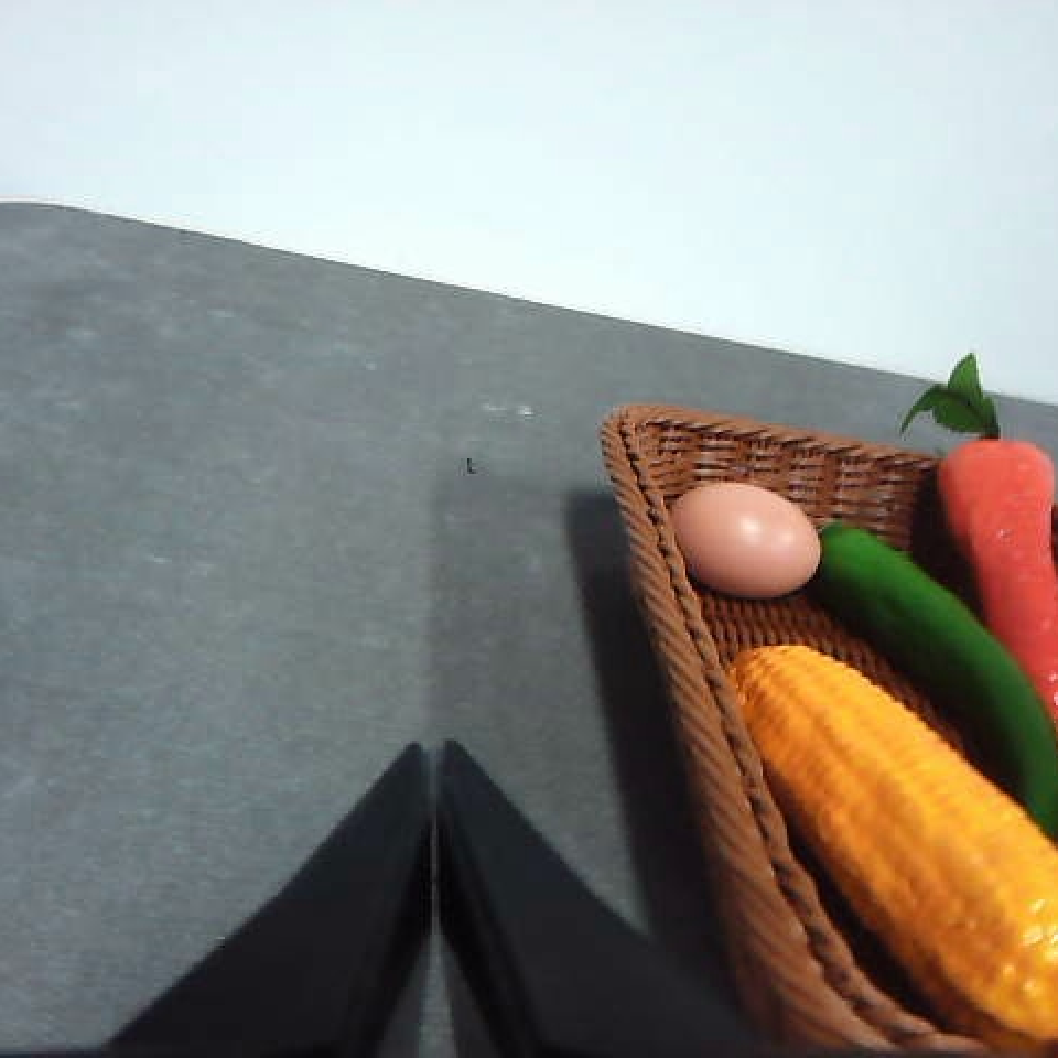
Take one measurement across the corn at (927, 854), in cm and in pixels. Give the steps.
True size ≈ 4.8 cm
Opposite edges: (860, 923), (994, 786)
Apparent size = √((994 - 860)² + (923 - 786)²) = 192 px
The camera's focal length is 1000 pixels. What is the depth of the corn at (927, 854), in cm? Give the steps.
Depth = focal length · true size / apparent size = 1000 · 4.8 / 192 = 25.0 cm
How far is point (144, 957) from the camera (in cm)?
23.5
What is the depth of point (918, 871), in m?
0.239
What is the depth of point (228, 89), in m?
0.667
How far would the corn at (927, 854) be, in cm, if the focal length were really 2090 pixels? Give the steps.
Depth = focal length · true size / apparent size = 2090 · 4.8 / 192 = 52.2 cm
